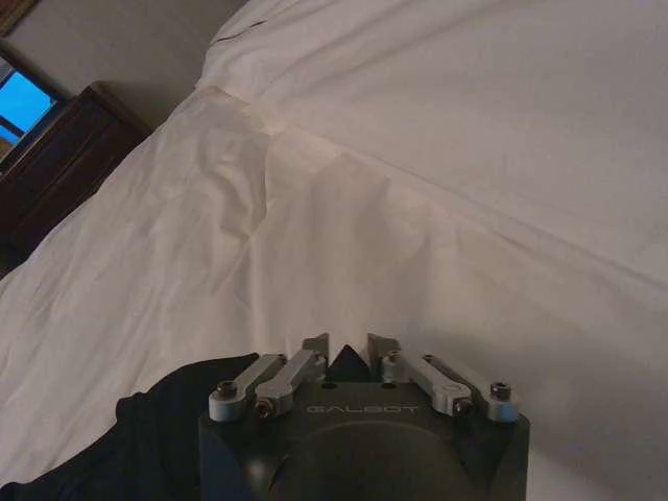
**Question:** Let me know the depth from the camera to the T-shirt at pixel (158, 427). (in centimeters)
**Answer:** Its depth is about 31 centimeters.

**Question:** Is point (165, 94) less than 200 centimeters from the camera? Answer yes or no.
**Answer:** No

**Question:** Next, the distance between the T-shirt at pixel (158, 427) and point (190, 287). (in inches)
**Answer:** ~7 inches

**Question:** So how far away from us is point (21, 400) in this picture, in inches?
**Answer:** Approximately 22 inches.

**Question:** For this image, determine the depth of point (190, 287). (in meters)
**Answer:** It's about 0.45 meters away.

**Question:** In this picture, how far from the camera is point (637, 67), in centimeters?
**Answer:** 15 centimeters from the camera.

